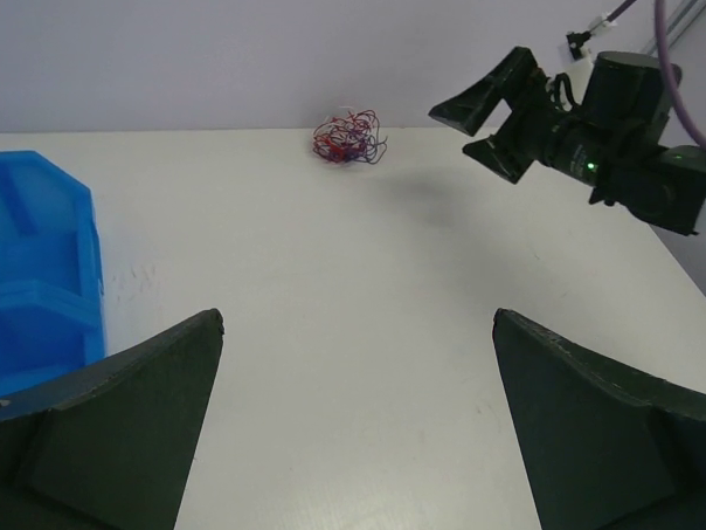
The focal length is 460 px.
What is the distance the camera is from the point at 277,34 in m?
0.57

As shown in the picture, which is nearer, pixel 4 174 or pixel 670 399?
pixel 670 399

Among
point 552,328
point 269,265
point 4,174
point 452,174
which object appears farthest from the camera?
point 452,174

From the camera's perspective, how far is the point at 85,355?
378 mm

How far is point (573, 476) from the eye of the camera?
94mm

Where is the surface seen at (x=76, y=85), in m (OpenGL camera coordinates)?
(-0.324, 0.210, -0.540)

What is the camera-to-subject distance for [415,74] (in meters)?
0.69

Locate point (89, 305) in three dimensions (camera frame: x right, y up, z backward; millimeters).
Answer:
(-225, -35, -393)

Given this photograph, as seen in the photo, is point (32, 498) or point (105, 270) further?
point (105, 270)

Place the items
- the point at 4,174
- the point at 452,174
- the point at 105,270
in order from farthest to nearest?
the point at 452,174, the point at 105,270, the point at 4,174

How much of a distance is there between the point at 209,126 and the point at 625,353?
0.64m

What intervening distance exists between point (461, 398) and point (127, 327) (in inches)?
14.20

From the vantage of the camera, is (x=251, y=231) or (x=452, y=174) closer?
(x=251, y=231)

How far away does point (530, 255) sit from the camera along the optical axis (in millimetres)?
675

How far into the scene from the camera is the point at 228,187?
1.960ft

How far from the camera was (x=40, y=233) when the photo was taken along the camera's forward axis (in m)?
0.48

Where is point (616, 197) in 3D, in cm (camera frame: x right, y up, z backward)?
(23.9, 6.1, -40.8)

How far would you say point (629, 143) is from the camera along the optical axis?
0.40 metres

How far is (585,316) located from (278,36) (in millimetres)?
553

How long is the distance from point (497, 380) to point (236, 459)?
304 millimetres

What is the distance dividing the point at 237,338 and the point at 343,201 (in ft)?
0.82

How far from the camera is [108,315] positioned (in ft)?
1.51

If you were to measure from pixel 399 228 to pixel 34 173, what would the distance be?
0.42 metres
